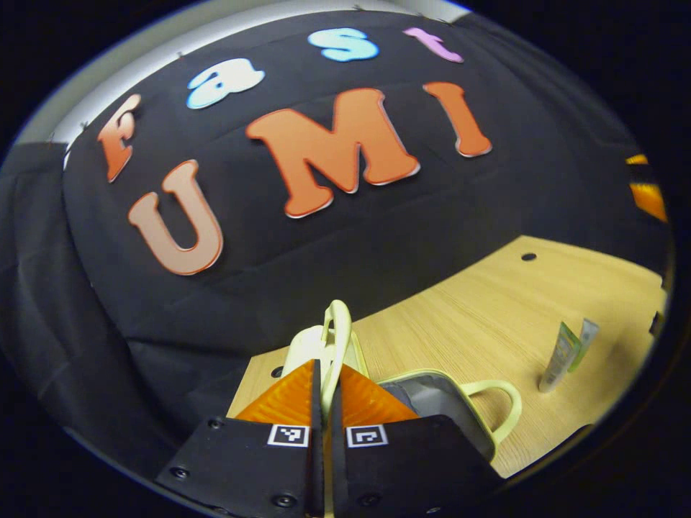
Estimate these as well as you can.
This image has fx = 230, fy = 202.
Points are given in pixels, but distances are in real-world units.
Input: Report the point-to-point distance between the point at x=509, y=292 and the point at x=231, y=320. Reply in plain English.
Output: Somewhere around 85.1cm.
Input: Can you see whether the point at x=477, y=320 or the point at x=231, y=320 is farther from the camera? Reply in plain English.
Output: The farther one is the point at x=231, y=320.
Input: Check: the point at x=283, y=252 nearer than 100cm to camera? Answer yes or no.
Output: Yes
